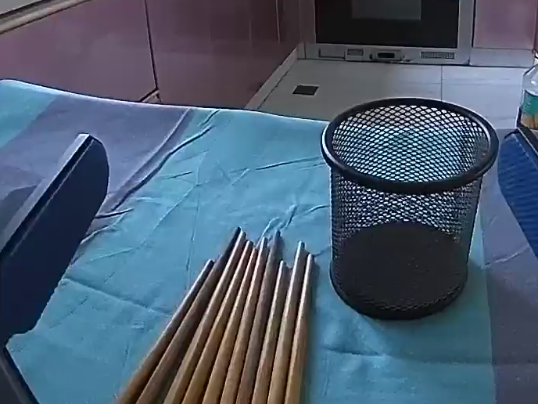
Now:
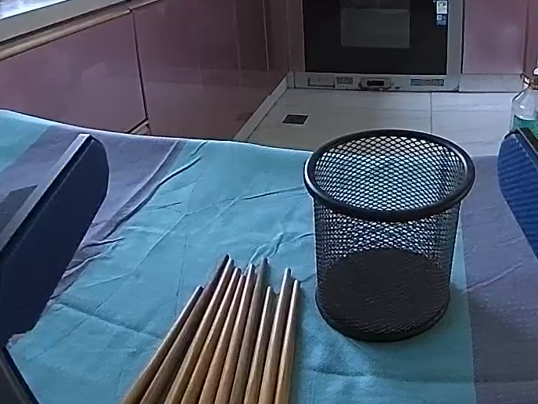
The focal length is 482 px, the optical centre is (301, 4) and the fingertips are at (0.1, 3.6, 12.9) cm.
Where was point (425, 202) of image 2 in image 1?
[445, 174]
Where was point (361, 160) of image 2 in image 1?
[380, 130]
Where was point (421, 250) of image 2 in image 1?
[439, 224]
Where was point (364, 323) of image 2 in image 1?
[379, 300]
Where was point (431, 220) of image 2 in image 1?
[451, 193]
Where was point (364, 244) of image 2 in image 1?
[381, 217]
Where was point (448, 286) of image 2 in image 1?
[466, 262]
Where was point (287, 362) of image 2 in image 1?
[300, 340]
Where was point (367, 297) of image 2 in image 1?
[383, 272]
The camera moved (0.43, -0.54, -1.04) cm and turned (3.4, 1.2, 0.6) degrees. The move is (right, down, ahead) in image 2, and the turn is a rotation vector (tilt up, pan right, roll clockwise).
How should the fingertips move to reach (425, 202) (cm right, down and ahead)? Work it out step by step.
In image 1: (445, 174)
Lens distortion: significant, but it mostly cancels in the depth
Without the rotation = (445, 174) rotated by (-3.4, -1.2, -0.6) degrees = (439, 204)
Disparity in x = 439 - 425 = 14 px
Pixels from centre = 439 - 301 = 138 px
Depth = (focal length * move right - pixels from centre * move ahead) / disparity = (482 * 0.43 - 138 * (-1.04)) / 14 = (207.26 - (-143.52)) / 14 = 350.78 / 14 = 25.1 cm
Right of the camera ≈ 7.1 cm
Down from the camera ≈ 11.3 cm
From the fingertips = (right, down, depth) - fingertips = (7.1, 11.3, 25.1) - (0.1, 3.6, 12.9) = (7.0, 7.7, 12.2) cm
Is that point where the fingertips would close? no
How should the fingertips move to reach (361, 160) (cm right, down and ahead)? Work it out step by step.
In image 1: (380, 130)
Lens distortion: small
Without the rotation = (380, 130) rotated by (-3.4, -1.2, -0.6) degrees = (372, 160)
Disparity in x = 372 - 361 = 11 px
Pixels from centre = 372 - 301 = 71 px
Depth = (focal length * move right - pixels from centre * move ahead) / disparity = (482 * 0.43 - 71 * (-1.04)) / 11 = (207.26 - (-73.84)) / 11 = 281.1 / 11 = 25.6 cm
Right of the camera ≈ 3.3 cm
Down from the camera ≈ 8.6 cm
From the fingertips = (right, down, depth) - fingertips = (3.3, 8.6, 25.6) - (0.1, 3.6, 12.9) = (3.2, 5.0, 12.7) cm
Is that point where the fingertips would close? no
